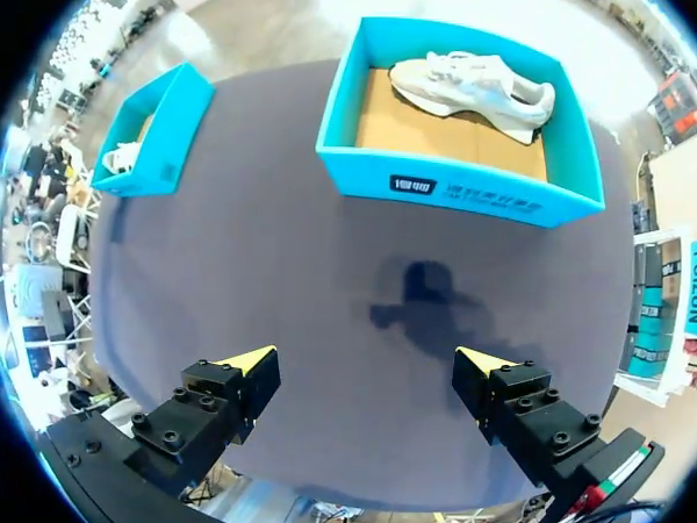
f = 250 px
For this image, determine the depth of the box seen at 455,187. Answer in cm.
That's 26.5 cm.
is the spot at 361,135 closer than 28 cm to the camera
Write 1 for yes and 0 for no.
0
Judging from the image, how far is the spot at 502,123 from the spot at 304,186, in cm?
Around 36.1 cm.
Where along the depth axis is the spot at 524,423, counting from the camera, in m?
It's roughly 0.044 m from the lens.
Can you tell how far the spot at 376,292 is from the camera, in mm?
The camera is 358 mm from the spot at 376,292.
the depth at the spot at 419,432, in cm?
Roughly 32.8 cm.
